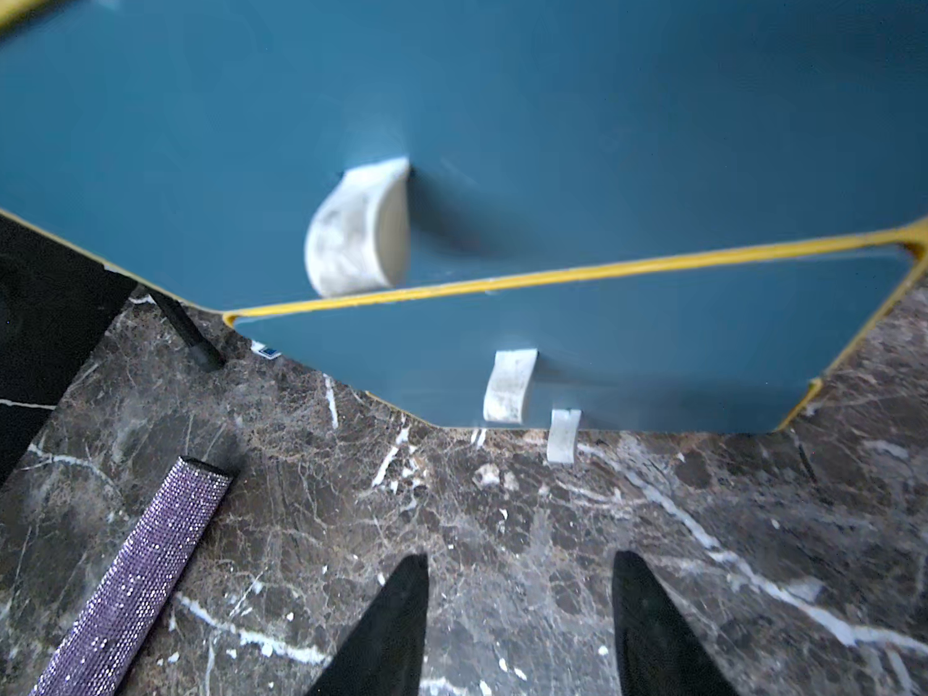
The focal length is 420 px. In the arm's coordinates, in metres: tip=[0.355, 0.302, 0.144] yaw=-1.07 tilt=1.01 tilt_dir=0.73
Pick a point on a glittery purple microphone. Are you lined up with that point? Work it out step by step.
Glittery purple microphone: pixel (131, 583)
Spot straight below the gripper: (605, 577)
Gap right in the image ≈ -0.291 m
Gap up in the image ≈ -0.006 m
Image right, in the arm's axes = (cos(yaw), sin(yaw)) = (cos(-1.07), sin(-1.07)) = (0.480, -0.877)
Image up, in the arm's axes = (-sin(yaw), cos(yaw)) = (0.877, 0.480)
Move = gap right × image right + gap up × image up = -0.291 × (0.480, -0.877) + (-0.006) × (0.877, 0.480) = (-0.145, 0.252) m
New position = tip + move = (0.355, 0.302) + (-0.145, 0.252) = (0.210, 0.554) m
Distance to move = √((-0.145)² + 0.252²) = 0.291 m
Lined up (within 0.02 m)? 0.291 ≥ 0.02, so no
